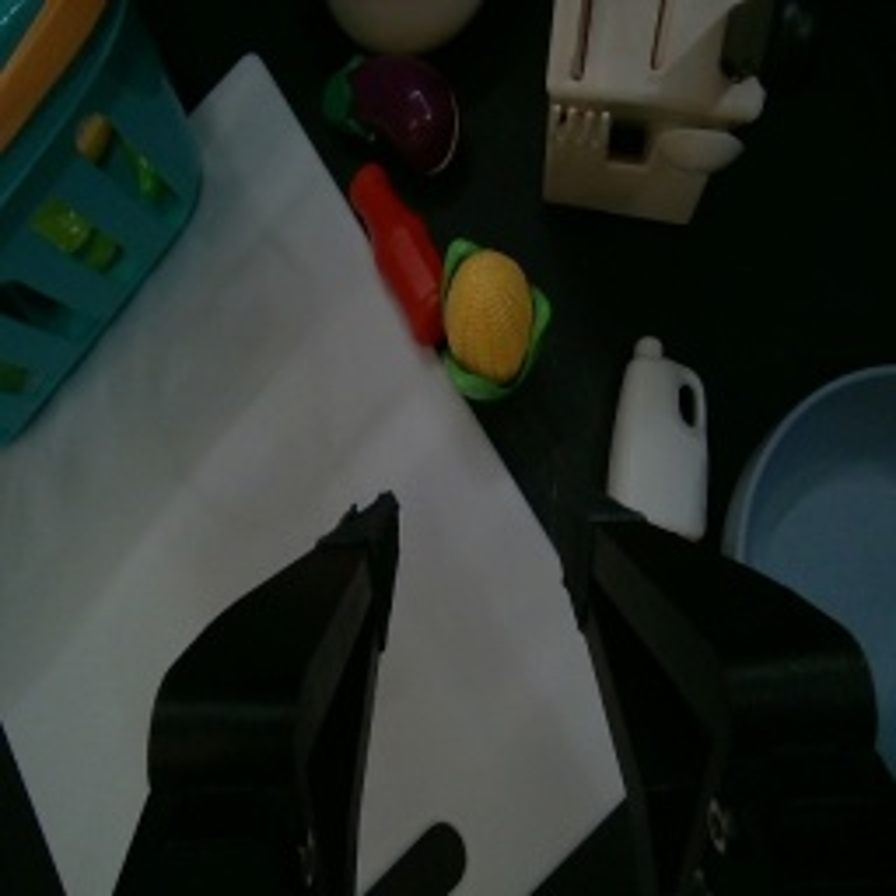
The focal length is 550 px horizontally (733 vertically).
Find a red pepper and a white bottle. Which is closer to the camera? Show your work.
Red pepper: pixel (407, 239), depth ≈ 23.4 cm
White bottle: pixel (656, 439), depth ≈ 21.0 cm
Compare the depths: 21.0 < 23.4
Answer: white bottle
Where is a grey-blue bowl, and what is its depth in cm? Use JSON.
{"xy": [824, 526], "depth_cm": 22.3}
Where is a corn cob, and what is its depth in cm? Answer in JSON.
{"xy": [488, 316], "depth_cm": 19.0}
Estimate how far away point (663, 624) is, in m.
0.088
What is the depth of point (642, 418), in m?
0.212
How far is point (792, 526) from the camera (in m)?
0.224
